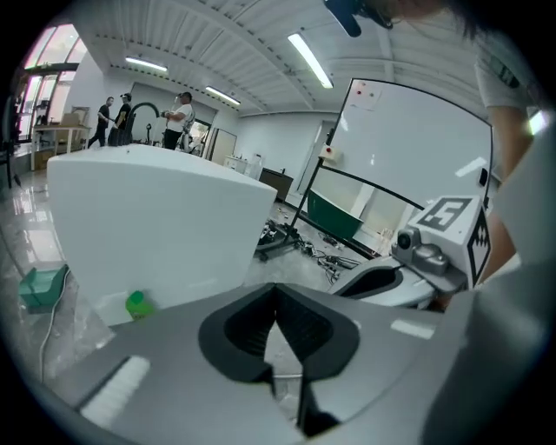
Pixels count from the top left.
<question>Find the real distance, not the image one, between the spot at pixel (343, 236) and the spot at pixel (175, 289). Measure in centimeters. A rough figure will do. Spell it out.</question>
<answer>Two hundred forty centimetres.</answer>
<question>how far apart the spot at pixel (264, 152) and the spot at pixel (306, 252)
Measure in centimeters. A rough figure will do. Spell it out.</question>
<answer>Three hundred sixty-one centimetres.</answer>
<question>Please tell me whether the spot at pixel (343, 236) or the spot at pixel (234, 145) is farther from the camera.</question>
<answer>The spot at pixel (234, 145).</answer>
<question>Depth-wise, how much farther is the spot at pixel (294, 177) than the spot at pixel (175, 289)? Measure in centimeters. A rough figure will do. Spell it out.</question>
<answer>Two hundred ninety-seven centimetres.</answer>
